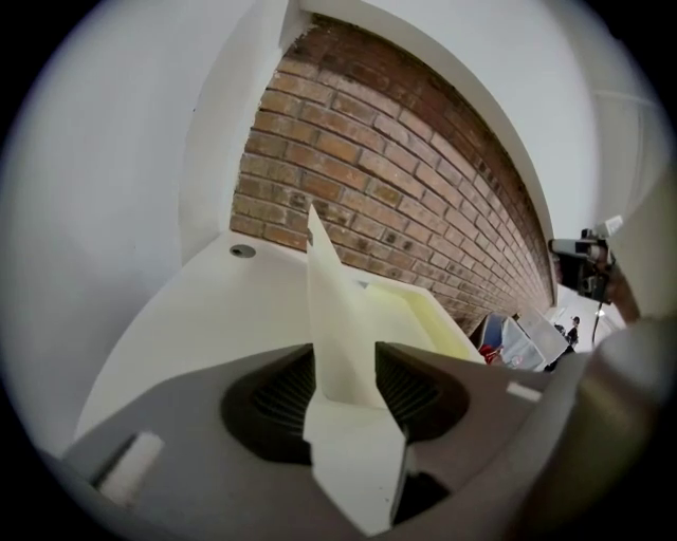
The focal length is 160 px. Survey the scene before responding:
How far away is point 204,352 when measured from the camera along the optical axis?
164 mm

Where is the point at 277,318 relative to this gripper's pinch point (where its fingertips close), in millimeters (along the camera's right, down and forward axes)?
(-122, 37, 157)

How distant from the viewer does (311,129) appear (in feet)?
1.072

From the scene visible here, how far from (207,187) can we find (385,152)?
1.513 feet

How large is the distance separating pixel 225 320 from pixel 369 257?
1.504 feet

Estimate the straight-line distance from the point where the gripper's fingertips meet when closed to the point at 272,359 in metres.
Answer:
0.059

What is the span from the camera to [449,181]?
1.443 ft

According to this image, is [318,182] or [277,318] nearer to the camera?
[277,318]

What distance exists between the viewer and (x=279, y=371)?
0.061m

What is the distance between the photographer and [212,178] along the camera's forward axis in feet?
0.883

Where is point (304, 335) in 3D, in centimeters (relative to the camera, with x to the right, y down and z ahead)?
(-6.6, 11.9, 26.4)

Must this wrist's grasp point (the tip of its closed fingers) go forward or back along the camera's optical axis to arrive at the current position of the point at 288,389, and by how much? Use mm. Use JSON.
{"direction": "back", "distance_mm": 44}

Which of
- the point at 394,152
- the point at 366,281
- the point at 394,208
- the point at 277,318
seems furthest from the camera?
the point at 366,281

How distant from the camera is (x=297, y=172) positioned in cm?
38.0

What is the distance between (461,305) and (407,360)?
1.056 m

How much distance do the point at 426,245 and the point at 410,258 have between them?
7.9 cm

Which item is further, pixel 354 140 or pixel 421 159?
pixel 421 159

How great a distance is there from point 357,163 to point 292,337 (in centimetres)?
44.9

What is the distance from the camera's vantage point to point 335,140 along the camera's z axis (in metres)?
0.350

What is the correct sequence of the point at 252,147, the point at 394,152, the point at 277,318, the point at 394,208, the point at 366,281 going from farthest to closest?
1. the point at 366,281
2. the point at 394,208
3. the point at 394,152
4. the point at 252,147
5. the point at 277,318

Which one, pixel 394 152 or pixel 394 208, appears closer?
pixel 394 152

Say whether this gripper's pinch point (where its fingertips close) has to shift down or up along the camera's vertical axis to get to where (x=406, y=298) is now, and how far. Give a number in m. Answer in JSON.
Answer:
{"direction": "down", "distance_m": 0.049}

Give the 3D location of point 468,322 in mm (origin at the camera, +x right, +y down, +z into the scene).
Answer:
(948, 409, 969)

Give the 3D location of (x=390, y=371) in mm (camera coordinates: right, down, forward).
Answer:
(26, 54, 73)

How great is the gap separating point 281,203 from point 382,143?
0.330 metres

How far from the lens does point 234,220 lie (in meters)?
0.414

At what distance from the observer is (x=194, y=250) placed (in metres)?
0.283
